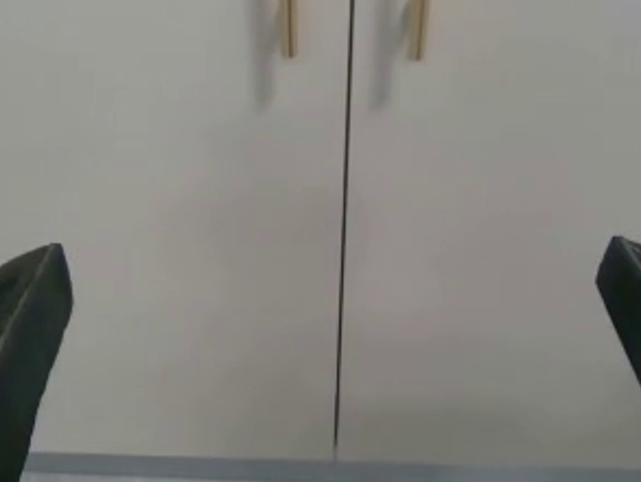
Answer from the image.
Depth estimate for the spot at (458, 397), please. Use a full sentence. In this image, the depth of the spot at (458, 397) is roughly 71.2 centimetres.
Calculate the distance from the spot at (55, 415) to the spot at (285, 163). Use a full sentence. The Euclidean distance from the spot at (55, 415) to the spot at (285, 163) measures 38.4 centimetres.
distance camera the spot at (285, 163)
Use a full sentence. Looking through the camera, the spot at (285, 163) is about 54.6 centimetres away.
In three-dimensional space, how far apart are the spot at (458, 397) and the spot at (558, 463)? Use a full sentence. The real-world distance between the spot at (458, 397) and the spot at (558, 463) is approximately 17.4 centimetres.
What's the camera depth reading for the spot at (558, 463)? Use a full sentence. As far as I can tell, the spot at (558, 463) is 78.8 centimetres from the camera.
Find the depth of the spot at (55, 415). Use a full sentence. Along the camera's viewing axis, the spot at (55, 415) is 71.5 centimetres out.
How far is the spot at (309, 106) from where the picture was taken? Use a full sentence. From the lens, the spot at (309, 106) is about 51.8 centimetres away.
